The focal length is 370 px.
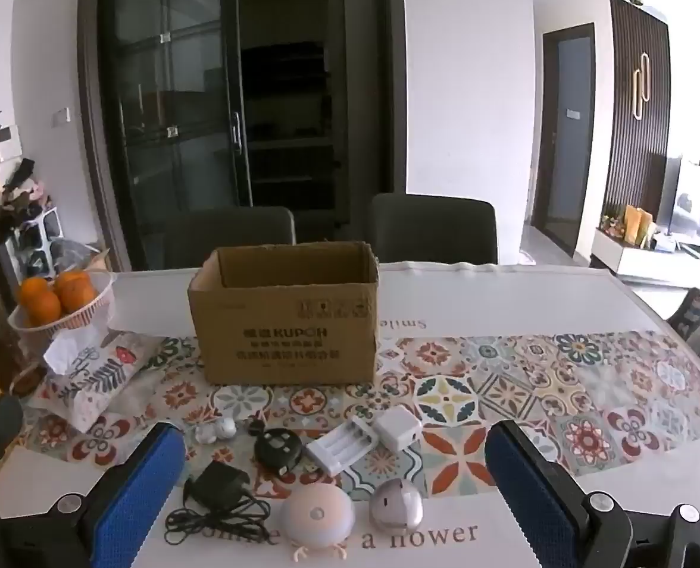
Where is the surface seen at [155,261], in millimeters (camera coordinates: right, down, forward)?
(-1095, -149, 1873)

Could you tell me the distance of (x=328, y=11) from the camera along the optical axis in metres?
1.42

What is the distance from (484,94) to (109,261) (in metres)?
2.06

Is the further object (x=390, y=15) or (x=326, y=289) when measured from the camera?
(x=390, y=15)

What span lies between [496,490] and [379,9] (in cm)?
188.4

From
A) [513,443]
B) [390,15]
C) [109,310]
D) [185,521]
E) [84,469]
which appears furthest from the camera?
[390,15]

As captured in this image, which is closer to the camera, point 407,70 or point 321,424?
point 321,424

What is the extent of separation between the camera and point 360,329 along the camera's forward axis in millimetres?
443

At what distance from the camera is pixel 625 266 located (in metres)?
2.10

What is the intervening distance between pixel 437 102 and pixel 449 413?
1386 millimetres

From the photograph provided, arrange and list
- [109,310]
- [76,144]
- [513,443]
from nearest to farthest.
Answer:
[513,443], [109,310], [76,144]

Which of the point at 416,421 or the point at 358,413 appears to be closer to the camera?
the point at 416,421

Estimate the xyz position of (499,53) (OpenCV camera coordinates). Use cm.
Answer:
(66.1, -103.5, 129.3)

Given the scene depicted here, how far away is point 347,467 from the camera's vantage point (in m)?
0.37

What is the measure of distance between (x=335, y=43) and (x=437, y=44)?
0.50 meters

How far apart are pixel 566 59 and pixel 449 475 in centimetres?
403.4

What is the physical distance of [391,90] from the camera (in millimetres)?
1437

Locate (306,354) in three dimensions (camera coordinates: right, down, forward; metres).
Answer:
(-0.055, 0.089, 0.458)

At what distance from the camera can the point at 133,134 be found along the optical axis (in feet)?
5.04

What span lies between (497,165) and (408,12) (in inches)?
31.30

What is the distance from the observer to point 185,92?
146.6cm

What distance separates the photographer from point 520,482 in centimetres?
8.0

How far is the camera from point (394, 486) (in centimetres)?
31.5
